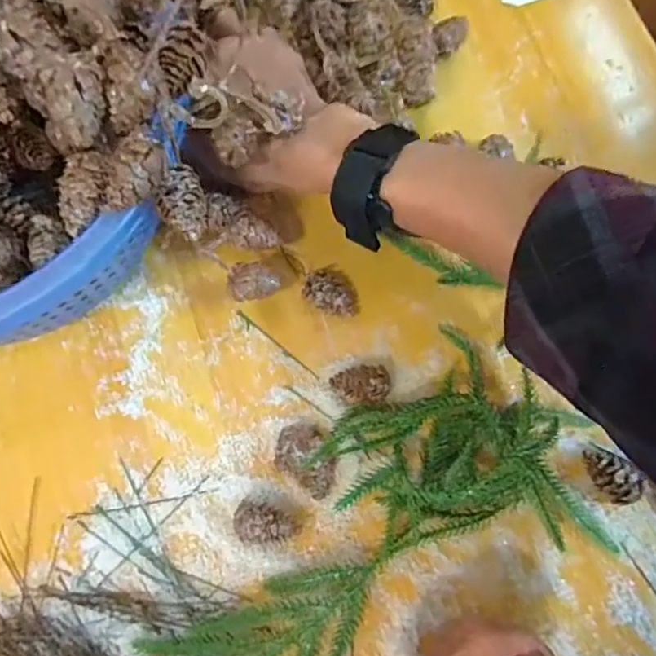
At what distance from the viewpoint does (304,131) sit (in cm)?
30.6

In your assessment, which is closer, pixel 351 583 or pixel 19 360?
pixel 351 583

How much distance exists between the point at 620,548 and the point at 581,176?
0.706 ft

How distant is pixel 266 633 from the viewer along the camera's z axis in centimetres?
29.6

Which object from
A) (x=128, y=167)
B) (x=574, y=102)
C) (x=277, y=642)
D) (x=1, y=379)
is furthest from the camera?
(x=574, y=102)

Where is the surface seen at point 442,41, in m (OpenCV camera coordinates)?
(0.078, -0.197, 0.410)

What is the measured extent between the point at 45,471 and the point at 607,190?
32.7 cm

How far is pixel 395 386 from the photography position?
347mm

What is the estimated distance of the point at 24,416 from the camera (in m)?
0.335

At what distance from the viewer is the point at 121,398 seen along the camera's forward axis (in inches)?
13.37

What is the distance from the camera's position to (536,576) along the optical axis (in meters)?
0.315

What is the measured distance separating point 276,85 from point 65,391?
8.73 inches

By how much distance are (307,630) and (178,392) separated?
6.16 inches

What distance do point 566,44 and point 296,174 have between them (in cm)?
25.6

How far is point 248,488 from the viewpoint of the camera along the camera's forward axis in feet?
1.061

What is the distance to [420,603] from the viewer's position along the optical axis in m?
0.309

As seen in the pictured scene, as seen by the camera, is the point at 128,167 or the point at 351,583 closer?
the point at 128,167

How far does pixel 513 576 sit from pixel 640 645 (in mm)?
77

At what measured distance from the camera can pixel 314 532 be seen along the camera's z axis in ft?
1.043

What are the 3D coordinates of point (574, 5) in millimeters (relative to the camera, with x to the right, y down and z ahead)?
(183, -238, 446)

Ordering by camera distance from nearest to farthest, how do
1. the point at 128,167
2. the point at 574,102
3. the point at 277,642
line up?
the point at 128,167 < the point at 277,642 < the point at 574,102

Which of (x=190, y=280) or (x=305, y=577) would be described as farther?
(x=190, y=280)

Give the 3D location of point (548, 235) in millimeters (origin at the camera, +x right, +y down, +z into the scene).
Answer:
(91, -38, 242)
